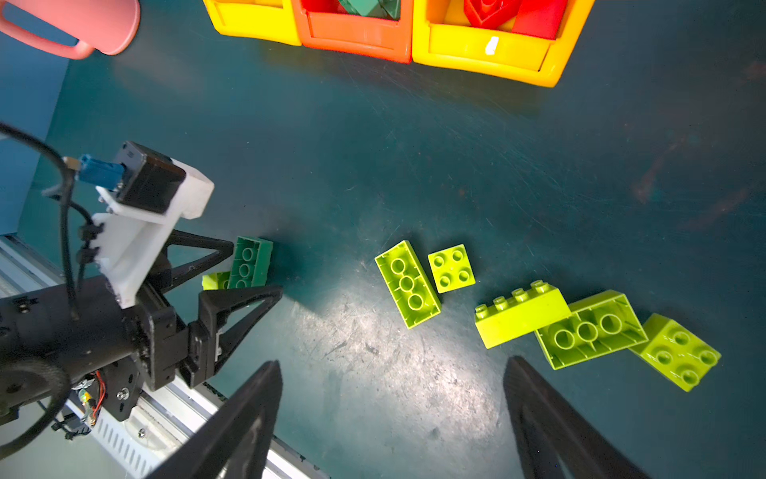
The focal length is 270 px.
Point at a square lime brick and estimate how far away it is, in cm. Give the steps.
Pixel: (451, 265)
Endpoints: (432, 273), (469, 263)
Span in the image = sqrt((469 - 432)^2 + (273 - 263)^2) = 38 px
Real span: about 3.2 cm
Depth = focal length * real span / span in the image = 270 * 3.2 / 38 = 22.7 cm
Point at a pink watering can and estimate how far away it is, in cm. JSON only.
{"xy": [102, 22], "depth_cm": 36.3}
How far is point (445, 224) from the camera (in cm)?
25.2
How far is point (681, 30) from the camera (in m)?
0.21
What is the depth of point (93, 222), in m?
0.17
